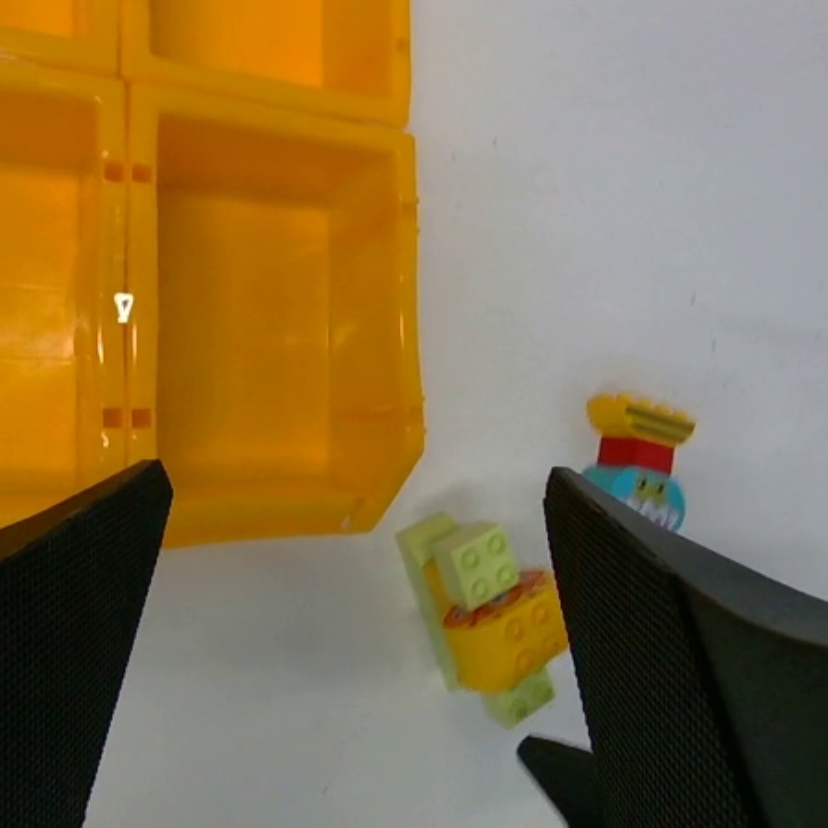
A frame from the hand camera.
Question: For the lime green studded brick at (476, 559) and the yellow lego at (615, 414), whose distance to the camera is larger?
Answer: yellow lego

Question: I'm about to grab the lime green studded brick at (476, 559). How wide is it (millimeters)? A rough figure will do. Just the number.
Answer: 37

